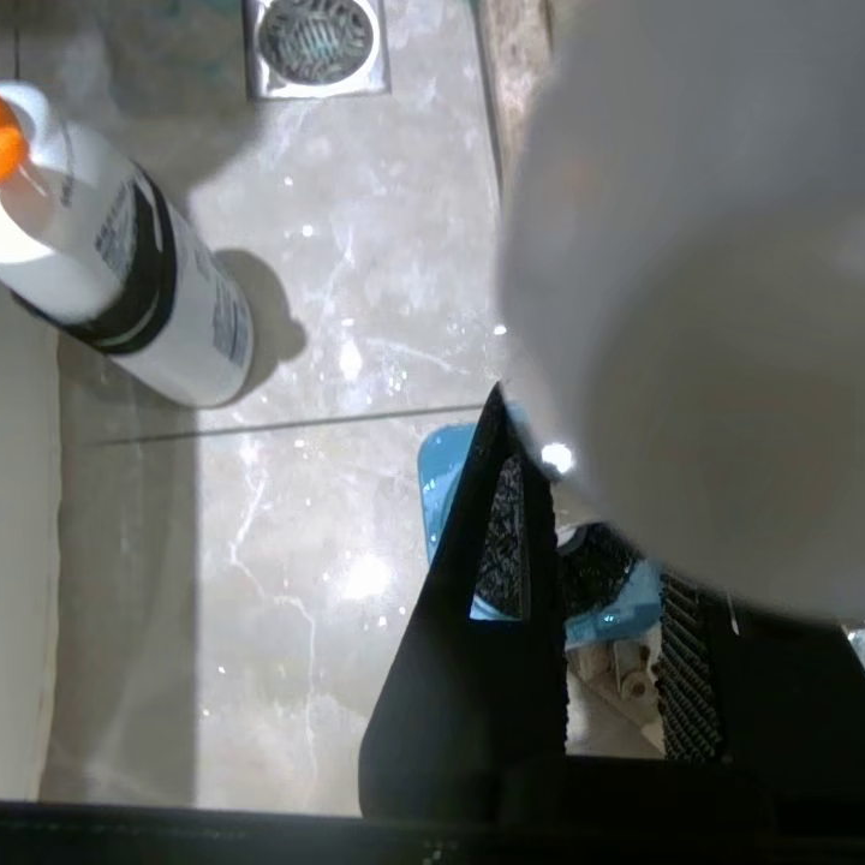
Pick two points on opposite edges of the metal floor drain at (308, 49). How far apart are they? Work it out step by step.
Real span: about 9.8 cm
Opposite edges: (248, 49), (383, 49)
Span in the image = 383 - 248 = 135 px
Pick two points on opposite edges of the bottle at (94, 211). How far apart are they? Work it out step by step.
Real span: about 7.6 cm
Opposite edges: (20, 300), (134, 164)
Span in the image = sqrt((134 - 20)^2 + (300 - 164)^2) = 177 px
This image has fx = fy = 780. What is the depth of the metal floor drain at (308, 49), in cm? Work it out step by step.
Depth = focal length * real span / span in the image = 780 * 9.8 / 135 = 56.6 cm
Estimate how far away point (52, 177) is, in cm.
28.4
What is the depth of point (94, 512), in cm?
49.5
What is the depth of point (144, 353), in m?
0.389
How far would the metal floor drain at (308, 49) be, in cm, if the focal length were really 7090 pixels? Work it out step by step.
Depth = focal length * real span / span in the image = 7090 * 9.8 / 135 = 514.7 cm
